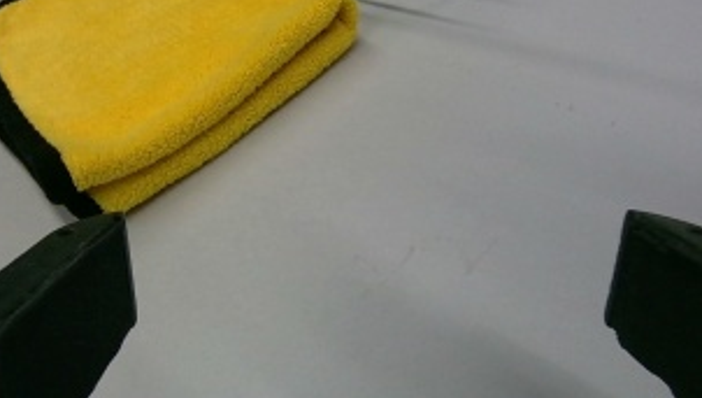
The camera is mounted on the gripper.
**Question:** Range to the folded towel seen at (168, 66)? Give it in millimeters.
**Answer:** 223 mm

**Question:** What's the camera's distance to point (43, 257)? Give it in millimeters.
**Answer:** 73 mm

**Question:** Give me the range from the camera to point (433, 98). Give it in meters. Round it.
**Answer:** 0.20 m

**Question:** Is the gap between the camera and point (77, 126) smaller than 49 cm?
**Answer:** Yep

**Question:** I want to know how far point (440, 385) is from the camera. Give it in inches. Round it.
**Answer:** 5 in

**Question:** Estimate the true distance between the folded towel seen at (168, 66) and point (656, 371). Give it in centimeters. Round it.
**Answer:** 21 cm

